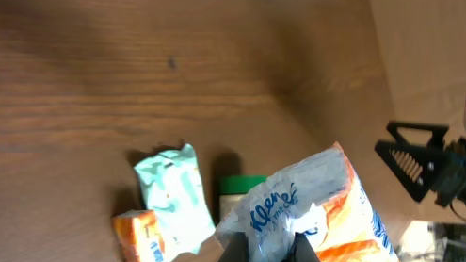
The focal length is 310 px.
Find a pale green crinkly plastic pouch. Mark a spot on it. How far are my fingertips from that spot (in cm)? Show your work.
Where the fingertips would meet: pixel (259, 250), depth: about 9.5 cm
Pale green crinkly plastic pouch: pixel (168, 171), depth: about 35.8 cm
Ahead = object depth - fingertip depth = 35.8 - 9.5 = 26.3 cm
Right of the fingertips: about -11.0 cm
Down from the fingertips: about 0.0 cm
Distance = sqrt(ahead^2 + right^2 + down^2) = sqrt(26.3^2 + (-11.0)^2 + 0.0^2) = 28.5 cm
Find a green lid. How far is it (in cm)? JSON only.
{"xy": [234, 184], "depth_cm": 40.1}
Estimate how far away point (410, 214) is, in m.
0.959
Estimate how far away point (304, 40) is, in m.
0.651
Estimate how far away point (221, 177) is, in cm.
44.4
